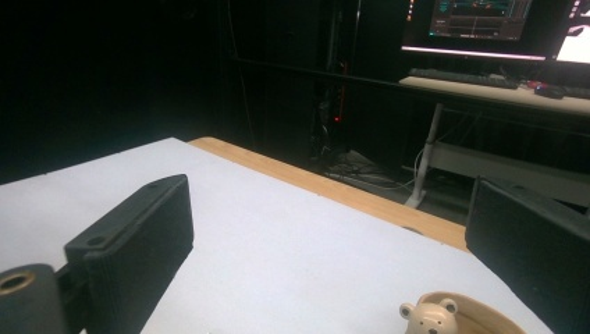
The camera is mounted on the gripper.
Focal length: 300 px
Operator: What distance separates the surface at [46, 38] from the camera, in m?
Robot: 0.926 m or so.
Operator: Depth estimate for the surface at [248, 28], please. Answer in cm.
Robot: Maybe 138.3 cm.
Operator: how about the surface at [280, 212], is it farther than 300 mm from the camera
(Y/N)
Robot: Y
